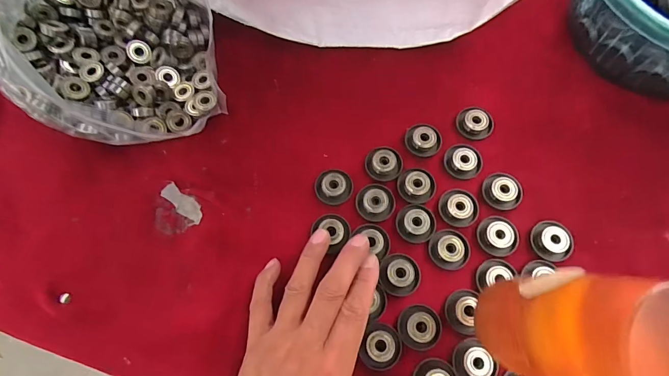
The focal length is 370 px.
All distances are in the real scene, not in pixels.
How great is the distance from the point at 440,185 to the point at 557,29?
0.218 metres

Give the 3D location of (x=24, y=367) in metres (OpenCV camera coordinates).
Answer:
(-0.857, 0.496, 1.023)

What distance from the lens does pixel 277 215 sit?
327 millimetres

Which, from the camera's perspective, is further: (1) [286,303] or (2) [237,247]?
(2) [237,247]

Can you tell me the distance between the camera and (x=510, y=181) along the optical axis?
322mm

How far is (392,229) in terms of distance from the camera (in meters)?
0.314

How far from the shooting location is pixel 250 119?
356 mm

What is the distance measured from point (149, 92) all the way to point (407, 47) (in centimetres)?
24.8

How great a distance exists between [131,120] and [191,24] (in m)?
0.115

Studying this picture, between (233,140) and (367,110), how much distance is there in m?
0.133

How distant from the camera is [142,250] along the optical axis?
1.068 ft

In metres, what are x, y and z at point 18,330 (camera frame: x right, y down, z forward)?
(-0.241, 0.109, 0.283)

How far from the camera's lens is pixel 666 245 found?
1.008ft

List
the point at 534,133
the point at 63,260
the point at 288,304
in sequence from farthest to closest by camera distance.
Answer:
the point at 534,133 → the point at 63,260 → the point at 288,304

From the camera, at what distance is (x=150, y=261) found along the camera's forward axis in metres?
0.323

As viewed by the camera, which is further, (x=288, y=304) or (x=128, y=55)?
(x=128, y=55)

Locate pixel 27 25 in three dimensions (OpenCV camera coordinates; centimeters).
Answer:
(-26.8, -14.2, 32.3)

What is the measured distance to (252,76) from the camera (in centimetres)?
36.6

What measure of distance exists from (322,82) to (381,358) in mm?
256

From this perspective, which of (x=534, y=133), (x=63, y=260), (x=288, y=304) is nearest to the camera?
(x=288, y=304)

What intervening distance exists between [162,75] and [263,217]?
16.9 centimetres

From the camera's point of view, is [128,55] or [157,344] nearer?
[157,344]

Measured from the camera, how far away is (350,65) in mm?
375
